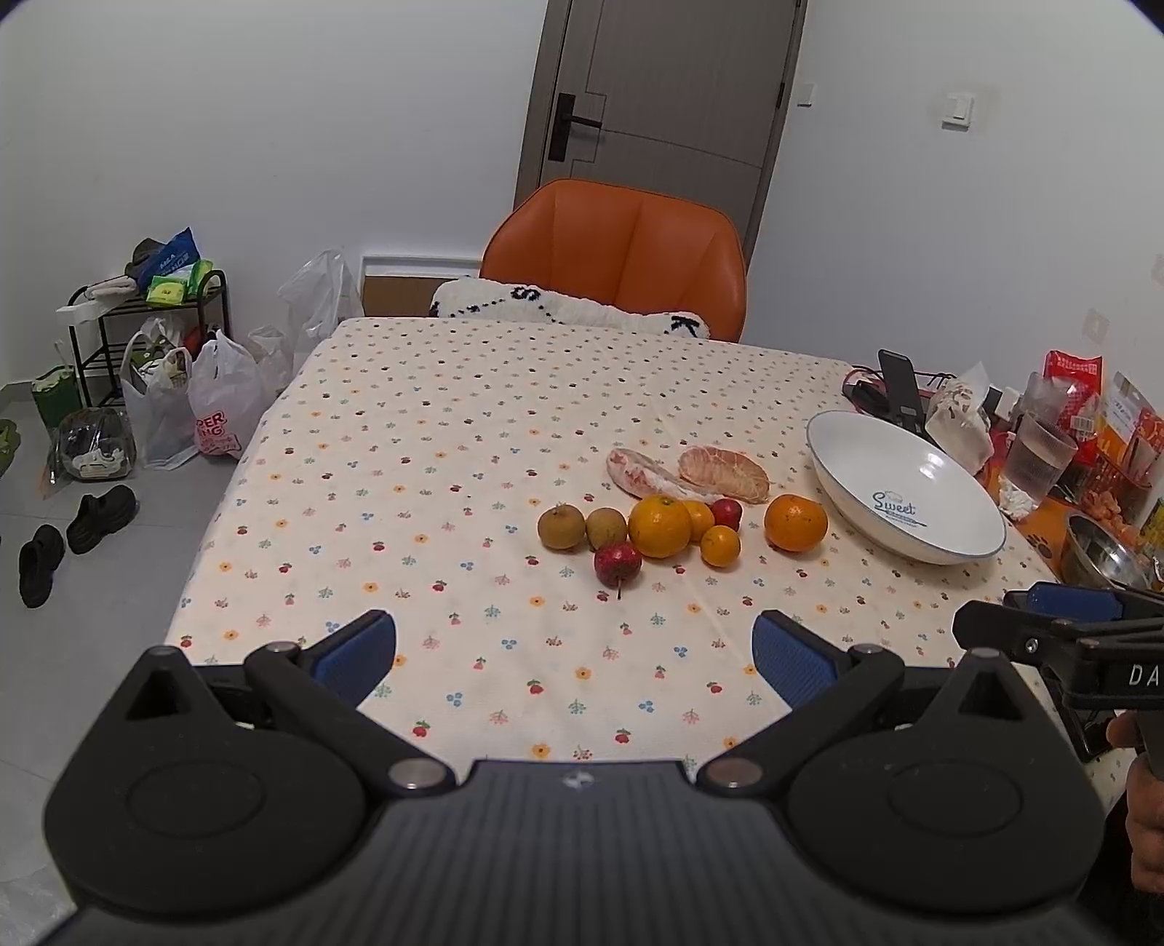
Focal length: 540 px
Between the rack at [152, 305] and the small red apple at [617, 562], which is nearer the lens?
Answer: Comparing the small red apple at [617, 562] and the rack at [152, 305], the smaller distance from the camera belongs to the small red apple.
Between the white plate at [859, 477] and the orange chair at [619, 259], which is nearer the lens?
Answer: Comparing the orange chair at [619, 259] and the white plate at [859, 477], the smaller distance from the camera belongs to the white plate.
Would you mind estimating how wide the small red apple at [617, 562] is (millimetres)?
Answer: Side to side, the width of the small red apple at [617, 562] is about 26 mm.
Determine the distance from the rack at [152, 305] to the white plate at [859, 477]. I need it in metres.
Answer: Straight-line distance, the rack at [152, 305] to the white plate at [859, 477]: 1.901 m.
